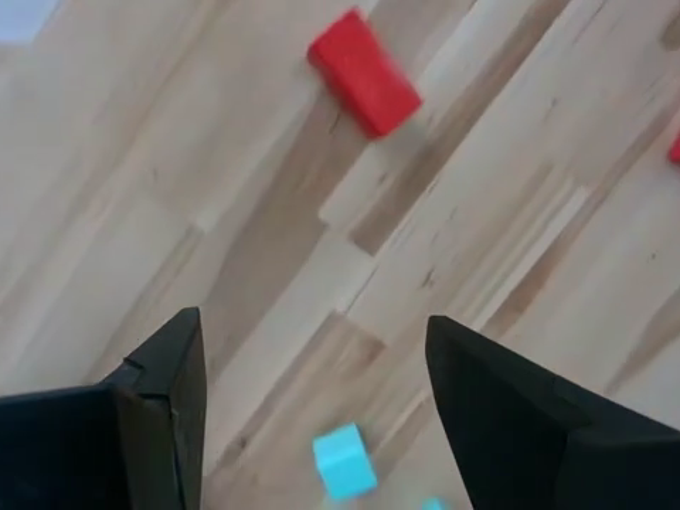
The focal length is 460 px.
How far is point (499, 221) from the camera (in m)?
0.29
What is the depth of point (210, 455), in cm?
30.2
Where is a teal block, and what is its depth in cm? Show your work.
Pixel: (340, 461)
Edge pixels: (319, 473), (369, 453)
Span in the image = √((369 − 319)² + (473 − 453)²) = 54 px
Real span ≈ 3.3 cm
Depth = focal length × real span / span in the image = 460 × 3.3 / 54 = 28.1 cm
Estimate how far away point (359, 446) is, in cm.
28.0
